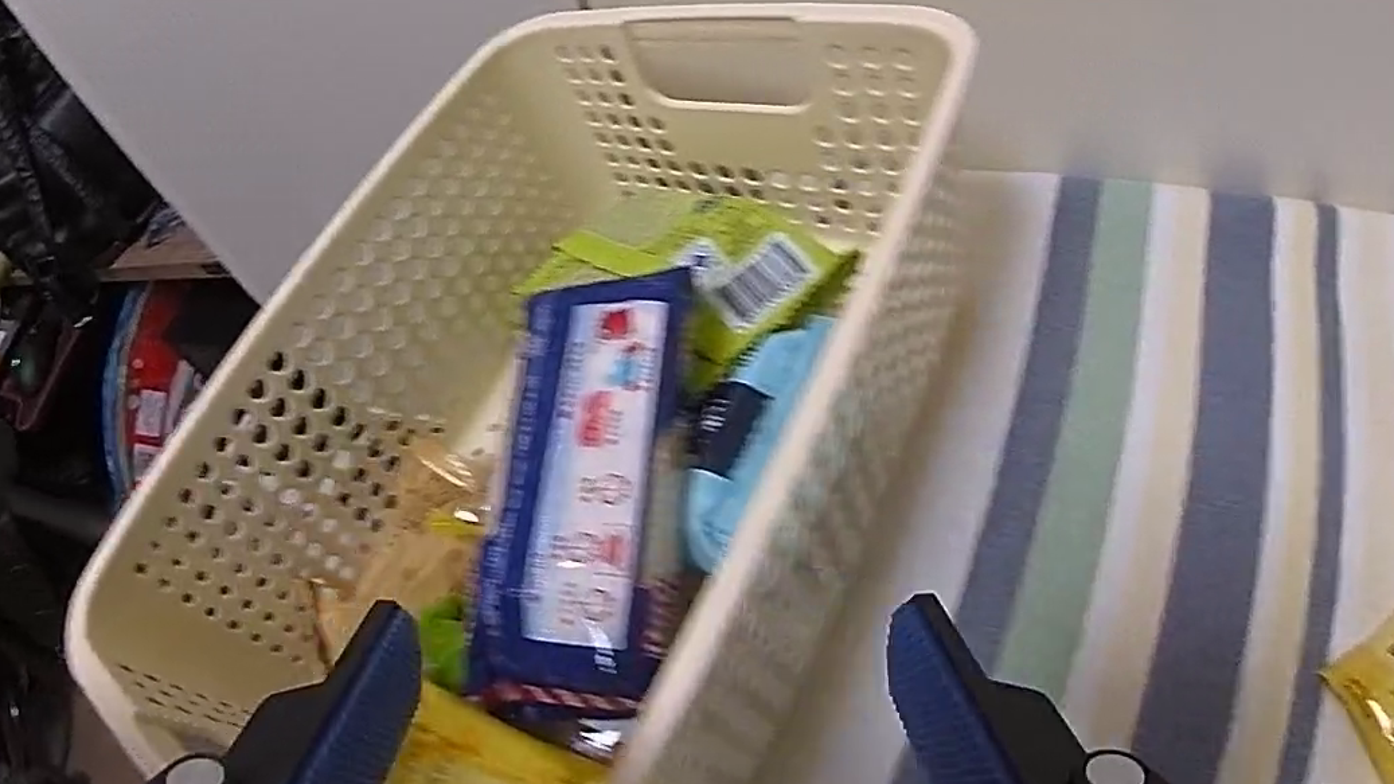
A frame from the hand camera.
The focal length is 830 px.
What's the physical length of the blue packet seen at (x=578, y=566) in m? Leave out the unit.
0.109
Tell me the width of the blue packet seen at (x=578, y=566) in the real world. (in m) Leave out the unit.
0.043
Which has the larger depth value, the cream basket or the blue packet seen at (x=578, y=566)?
cream basket
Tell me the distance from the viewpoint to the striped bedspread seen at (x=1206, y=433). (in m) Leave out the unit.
0.227
